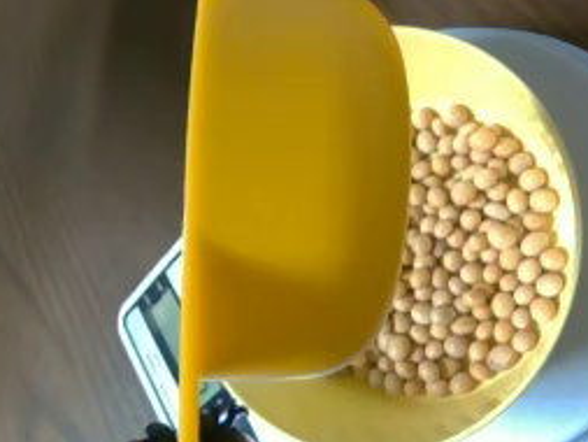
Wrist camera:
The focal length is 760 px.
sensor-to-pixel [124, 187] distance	37.8 centimetres
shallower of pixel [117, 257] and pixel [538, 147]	Pixel [538, 147]
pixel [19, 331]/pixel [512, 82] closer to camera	Pixel [512, 82]
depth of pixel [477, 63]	20.2 centimetres
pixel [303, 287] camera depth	9.7 centimetres
